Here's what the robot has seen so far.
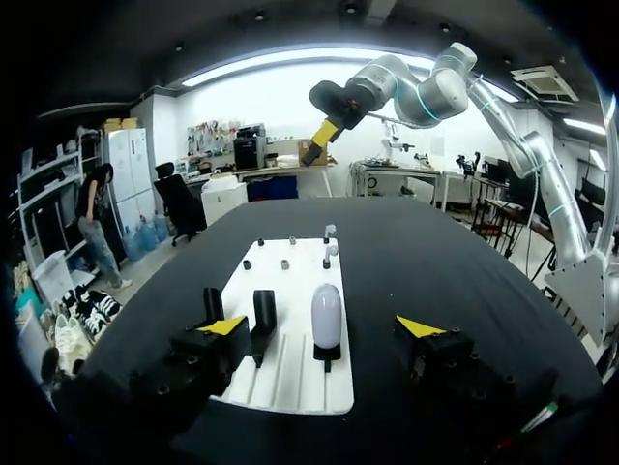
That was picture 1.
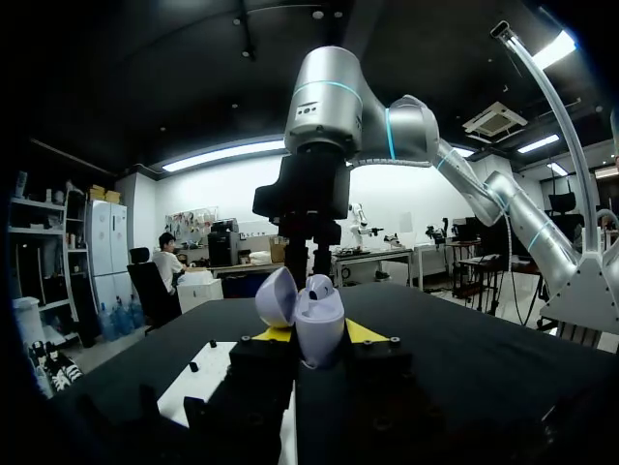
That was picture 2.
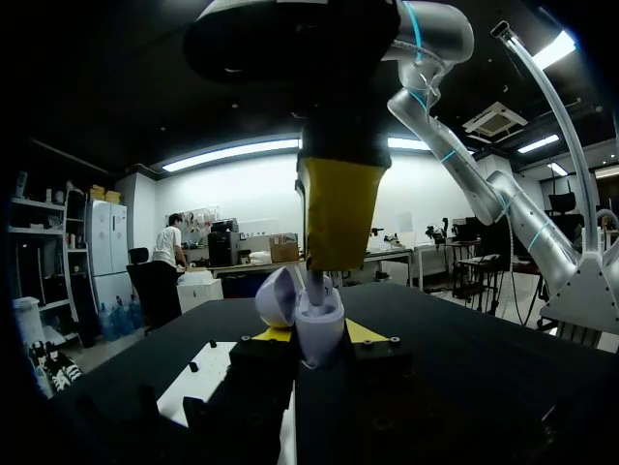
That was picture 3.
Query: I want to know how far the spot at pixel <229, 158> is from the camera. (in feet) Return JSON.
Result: {"result_ft": 10.1}
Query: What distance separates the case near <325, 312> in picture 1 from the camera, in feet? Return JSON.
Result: {"result_ft": 0.5}
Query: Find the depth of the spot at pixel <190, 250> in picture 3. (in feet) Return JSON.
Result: {"result_ft": 9.6}
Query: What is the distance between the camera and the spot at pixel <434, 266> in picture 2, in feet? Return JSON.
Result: {"result_ft": 10.7}
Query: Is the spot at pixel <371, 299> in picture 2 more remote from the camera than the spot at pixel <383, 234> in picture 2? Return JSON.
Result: {"result": false}
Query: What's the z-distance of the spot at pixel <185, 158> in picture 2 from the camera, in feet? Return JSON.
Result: {"result_ft": 8.3}
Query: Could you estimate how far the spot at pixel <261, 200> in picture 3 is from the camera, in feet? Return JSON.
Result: {"result_ft": 10.2}
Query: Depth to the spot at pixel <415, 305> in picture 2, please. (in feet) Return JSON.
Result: {"result_ft": 1.4}
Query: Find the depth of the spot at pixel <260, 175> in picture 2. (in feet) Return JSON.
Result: {"result_ft": 10.3}
